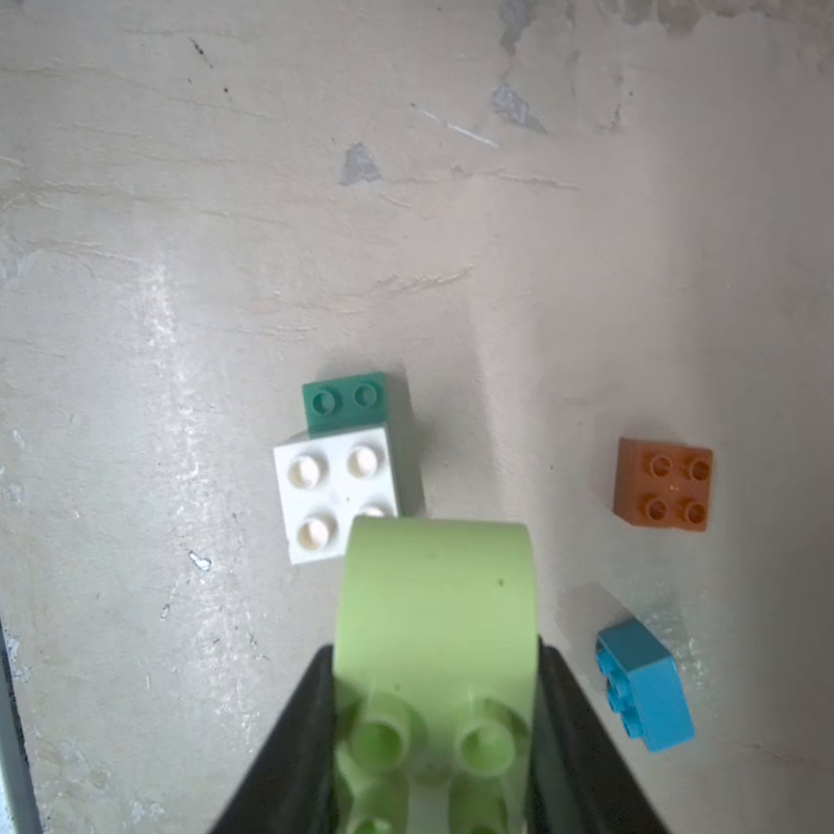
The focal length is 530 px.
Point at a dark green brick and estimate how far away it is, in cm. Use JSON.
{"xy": [345, 403], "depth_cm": 20.5}
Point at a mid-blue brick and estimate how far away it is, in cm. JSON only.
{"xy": [645, 693], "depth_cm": 20.2}
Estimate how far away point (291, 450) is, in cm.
14.7
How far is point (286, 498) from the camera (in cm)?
14.7
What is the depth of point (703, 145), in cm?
23.6
